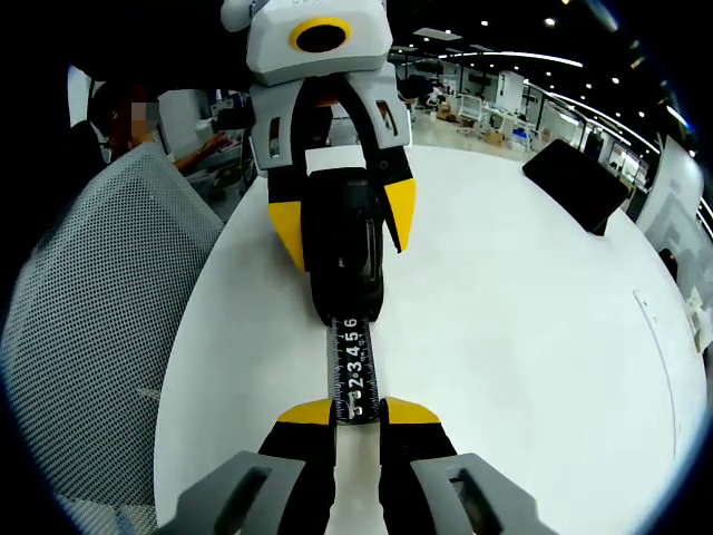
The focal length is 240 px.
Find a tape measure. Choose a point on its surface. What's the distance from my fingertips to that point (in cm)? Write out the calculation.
Where the fingertips would meet: at (365, 390), depth: about 12.5 cm
Tape measure: at (352, 356), depth: about 13.3 cm
Forward = object depth - fingertip depth = 13.3 - 12.5 = 0.8 cm
Right of the fingertips: about -0.7 cm
Down from the fingertips: about -1.9 cm
Straight-line distance = sqrt(forward^2 + right^2 + down^2) = sqrt(0.8^2 + (-0.7)^2 + (-1.9)^2) = 2.2 cm
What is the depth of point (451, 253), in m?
0.211
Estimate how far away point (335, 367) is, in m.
0.129
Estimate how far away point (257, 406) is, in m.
0.125
